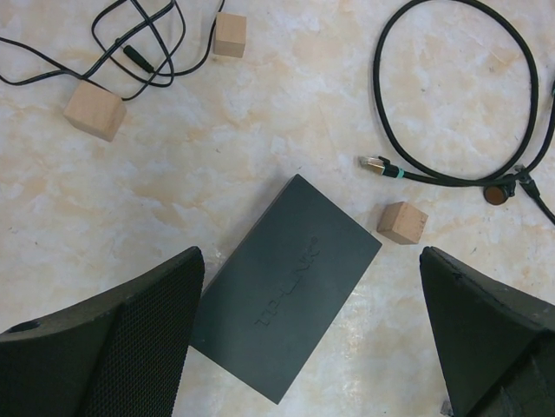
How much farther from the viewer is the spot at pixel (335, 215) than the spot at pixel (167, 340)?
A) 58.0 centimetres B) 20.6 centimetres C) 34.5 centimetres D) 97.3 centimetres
B
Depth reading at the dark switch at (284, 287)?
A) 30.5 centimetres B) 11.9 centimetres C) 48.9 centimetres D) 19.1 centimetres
A
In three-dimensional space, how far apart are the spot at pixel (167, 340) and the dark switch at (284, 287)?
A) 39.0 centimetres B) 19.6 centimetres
B
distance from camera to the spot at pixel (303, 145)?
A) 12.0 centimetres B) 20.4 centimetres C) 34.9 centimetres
C
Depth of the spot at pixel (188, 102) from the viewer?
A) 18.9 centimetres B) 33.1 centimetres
B
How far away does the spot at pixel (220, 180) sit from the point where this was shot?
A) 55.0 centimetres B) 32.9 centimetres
B
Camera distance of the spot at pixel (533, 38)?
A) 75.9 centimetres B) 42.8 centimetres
B
